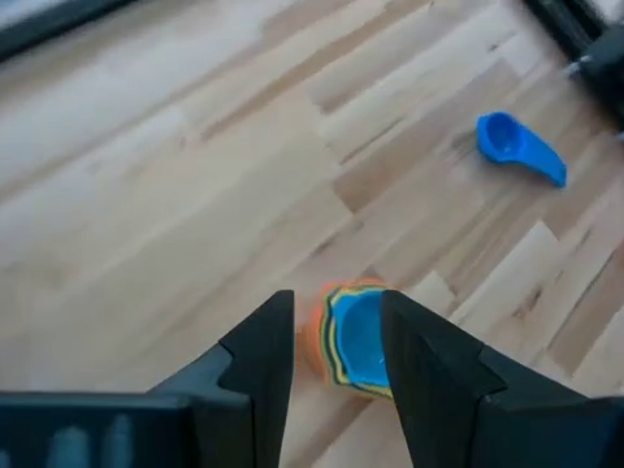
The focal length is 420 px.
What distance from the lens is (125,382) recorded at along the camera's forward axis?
0.31 m

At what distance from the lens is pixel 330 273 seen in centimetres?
37.6

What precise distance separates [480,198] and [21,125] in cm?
42.7

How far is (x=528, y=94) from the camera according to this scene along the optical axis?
19.76 inches

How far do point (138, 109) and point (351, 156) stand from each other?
0.20m

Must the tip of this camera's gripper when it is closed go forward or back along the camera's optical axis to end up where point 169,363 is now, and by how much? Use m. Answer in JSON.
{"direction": "forward", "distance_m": 0.211}

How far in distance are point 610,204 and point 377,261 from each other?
0.32 metres

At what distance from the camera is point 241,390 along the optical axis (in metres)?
0.06

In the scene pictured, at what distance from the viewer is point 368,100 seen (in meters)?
0.43

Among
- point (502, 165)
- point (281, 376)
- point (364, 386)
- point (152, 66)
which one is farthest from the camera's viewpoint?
point (502, 165)

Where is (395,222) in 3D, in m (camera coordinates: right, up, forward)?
(0.081, 0.011, 0.408)

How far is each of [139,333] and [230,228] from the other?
0.11 metres

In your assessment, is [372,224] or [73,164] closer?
[73,164]

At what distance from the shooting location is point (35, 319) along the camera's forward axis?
30.1 centimetres

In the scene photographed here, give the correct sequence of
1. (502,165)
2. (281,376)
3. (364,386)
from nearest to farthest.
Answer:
(281,376) < (364,386) < (502,165)

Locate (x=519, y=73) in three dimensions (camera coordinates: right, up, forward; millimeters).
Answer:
(248, 192, 506)

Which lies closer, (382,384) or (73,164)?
(382,384)

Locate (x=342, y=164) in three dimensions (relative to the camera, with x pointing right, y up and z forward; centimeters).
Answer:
(2.9, 6.7, 40.6)

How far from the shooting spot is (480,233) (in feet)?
1.43

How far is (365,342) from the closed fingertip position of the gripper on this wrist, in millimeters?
201

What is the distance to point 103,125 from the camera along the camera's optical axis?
347 millimetres

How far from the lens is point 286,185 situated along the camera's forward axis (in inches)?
15.10

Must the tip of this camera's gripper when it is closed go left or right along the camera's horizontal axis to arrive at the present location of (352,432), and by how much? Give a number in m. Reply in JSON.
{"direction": "right", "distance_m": 0.026}

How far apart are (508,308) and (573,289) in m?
0.09

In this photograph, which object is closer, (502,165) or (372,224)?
(372,224)

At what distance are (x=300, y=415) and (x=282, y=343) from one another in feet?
0.96

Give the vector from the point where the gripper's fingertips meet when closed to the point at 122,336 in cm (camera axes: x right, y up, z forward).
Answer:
(-15.2, -5.8, 20.6)
